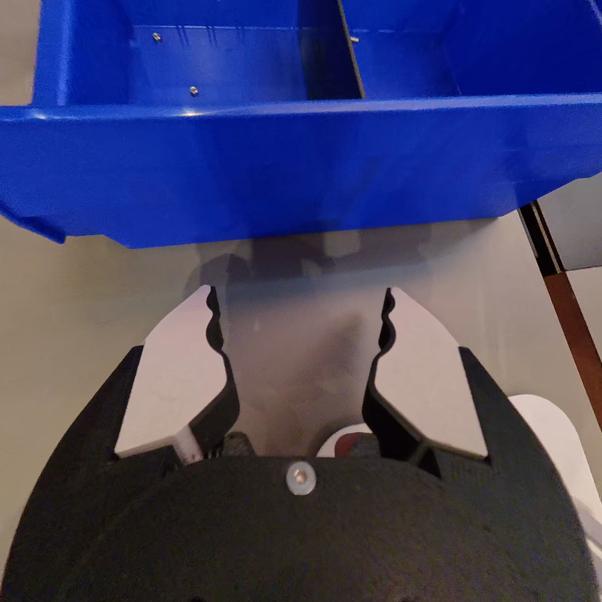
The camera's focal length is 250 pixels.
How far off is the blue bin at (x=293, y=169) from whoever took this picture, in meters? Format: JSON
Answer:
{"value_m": 0.097}
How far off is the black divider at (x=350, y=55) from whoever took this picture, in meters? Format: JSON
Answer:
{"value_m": 0.111}
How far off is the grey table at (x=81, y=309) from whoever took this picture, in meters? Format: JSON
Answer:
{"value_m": 0.149}
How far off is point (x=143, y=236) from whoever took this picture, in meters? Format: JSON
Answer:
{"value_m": 0.143}
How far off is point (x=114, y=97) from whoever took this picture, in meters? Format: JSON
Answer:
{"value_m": 0.163}
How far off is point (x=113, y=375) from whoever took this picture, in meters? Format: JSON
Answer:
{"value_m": 0.076}
